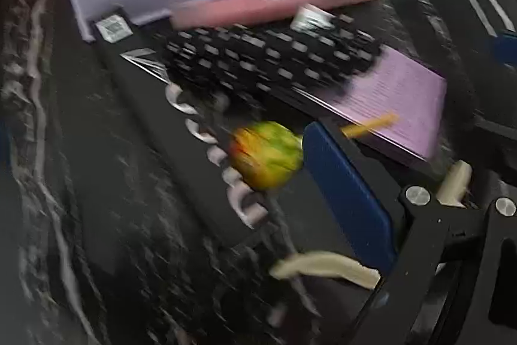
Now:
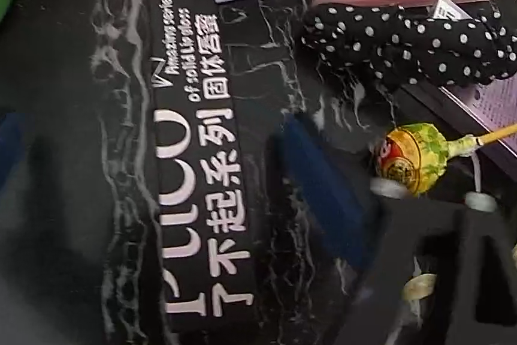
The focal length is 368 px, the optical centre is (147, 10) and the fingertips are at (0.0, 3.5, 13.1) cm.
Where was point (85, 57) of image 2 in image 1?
out of view
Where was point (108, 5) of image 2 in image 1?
[14, 47]
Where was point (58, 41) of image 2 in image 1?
out of view
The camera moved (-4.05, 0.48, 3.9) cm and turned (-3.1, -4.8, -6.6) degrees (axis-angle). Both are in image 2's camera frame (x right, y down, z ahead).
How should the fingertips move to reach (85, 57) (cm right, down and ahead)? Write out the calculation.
In image 1: out of view, so can't triangulate
Depth by eye ≈ 14.4 cm
Right of the camera = (x - centre x) * depth / focal length = (85 - 147) * 14.4 / 368 = -2.4 cm
Down from the camera = (y - centre y) * depth / focal length = (57 - 10) * 14.4 / 368 = 1.8 cm
Offset = (right, down, depth) - fingertips = (-2.4, 1.8, 14.4) - (0.0, 3.5, 13.1) = (-2.4, -1.7, 1.3) cm
Between the fingers? no
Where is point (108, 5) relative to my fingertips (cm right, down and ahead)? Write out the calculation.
In image 1: (14, 47)
Lens distortion: too large to triangulate
Depth by eye ≈ 15.8 cm
Right of the camera = (x - centre x) * depth / focal length = (108 - 147) * 15.8 / 368 = -1.7 cm
Down from the camera = (y - centre y) * depth / focal length = (5 - 10) * 15.8 / 368 = -0.2 cm
Offset = (right, down, depth) - fingertips = (-1.7, -0.2, 15.8) - (0.0, 3.5, 13.1) = (-1.7, -3.7, 2.7) cm
Between the fingers? no
